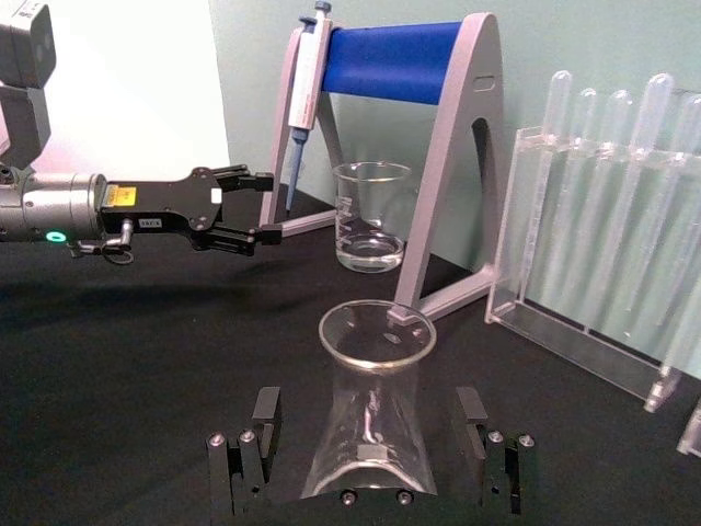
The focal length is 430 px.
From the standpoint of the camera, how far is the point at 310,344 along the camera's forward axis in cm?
39.4

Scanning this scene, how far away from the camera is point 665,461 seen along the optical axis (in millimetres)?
281

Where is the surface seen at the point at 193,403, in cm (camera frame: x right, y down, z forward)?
(-11.8, 10.7, 32.8)

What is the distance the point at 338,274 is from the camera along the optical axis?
517 millimetres

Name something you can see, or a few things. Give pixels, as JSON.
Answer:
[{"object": "beaker", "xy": [371, 214]}, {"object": "flask", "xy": [372, 407]}]

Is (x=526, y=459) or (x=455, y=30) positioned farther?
(x=455, y=30)

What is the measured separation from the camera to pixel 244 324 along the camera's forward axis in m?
0.42

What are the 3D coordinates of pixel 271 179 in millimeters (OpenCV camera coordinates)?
(-75, -82, 420)

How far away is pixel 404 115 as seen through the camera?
21.74 inches

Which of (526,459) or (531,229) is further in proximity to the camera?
(531,229)

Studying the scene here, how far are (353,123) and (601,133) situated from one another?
381 millimetres

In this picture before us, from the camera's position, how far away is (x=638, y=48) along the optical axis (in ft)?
1.08

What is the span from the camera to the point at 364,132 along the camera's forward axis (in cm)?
62.4

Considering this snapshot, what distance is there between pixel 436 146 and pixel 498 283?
0.15 metres

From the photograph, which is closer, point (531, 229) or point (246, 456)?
point (246, 456)

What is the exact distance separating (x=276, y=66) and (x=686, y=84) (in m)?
0.64

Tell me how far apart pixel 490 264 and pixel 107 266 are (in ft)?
1.51

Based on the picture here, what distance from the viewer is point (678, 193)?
0.32 m
